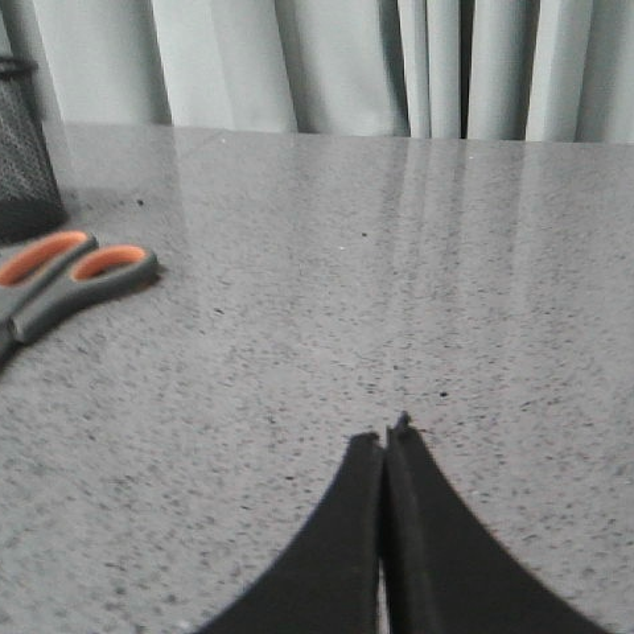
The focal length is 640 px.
Prompt: How far left/right must the TCP travel to sit in line with the scissors at (44, 287)? (Unit: centimetres)
Response: 16.9 centimeters left

Prompt: Depth reading at the scissors at (44, 287)? (Unit: centimetres)
Response: Roughly 32.6 centimeters

